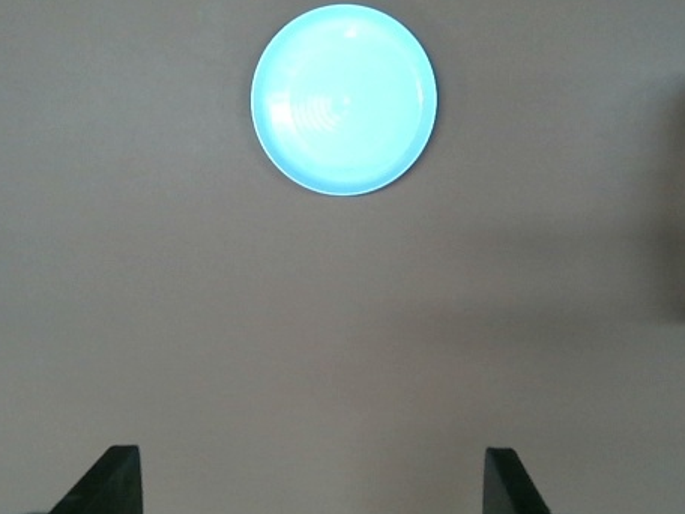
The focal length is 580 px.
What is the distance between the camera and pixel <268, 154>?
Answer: ~0.612 meters
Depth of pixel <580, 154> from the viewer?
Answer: ~0.590 meters
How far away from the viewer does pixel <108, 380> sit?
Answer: ~0.666 meters
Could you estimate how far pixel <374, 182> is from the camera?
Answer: ~0.596 meters
